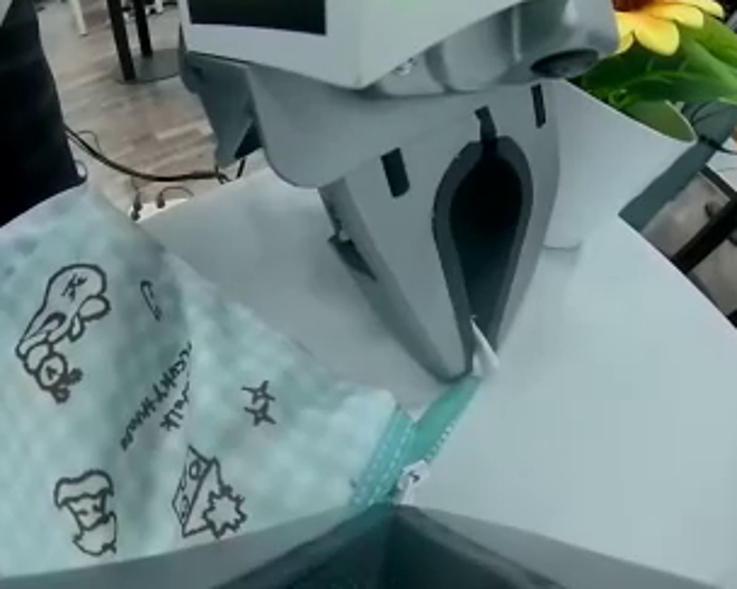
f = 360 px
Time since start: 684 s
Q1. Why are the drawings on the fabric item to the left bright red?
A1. The drawings on that fabric aren't red; they are dark outlines.

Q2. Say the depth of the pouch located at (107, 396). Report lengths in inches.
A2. 3.6 inches

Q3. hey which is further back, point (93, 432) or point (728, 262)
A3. point (728, 262)

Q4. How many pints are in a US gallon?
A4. 8 pints

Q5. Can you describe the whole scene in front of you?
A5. A pale table holds a light green fabric item with cartoon drawings and a zipper. A grey gripper reaches down from above to the end of the zipper, and part of another gripper shows at the bottom edge. Behind the table are a wooden-looking floor, some cables and a yellow flower with green leaves.

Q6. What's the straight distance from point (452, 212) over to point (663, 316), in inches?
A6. 7.4 inches

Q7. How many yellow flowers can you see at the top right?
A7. I can see one yellow flower there.

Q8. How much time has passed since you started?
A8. 684 seconds have passed since I started.

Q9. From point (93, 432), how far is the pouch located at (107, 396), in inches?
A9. 0.4 inches

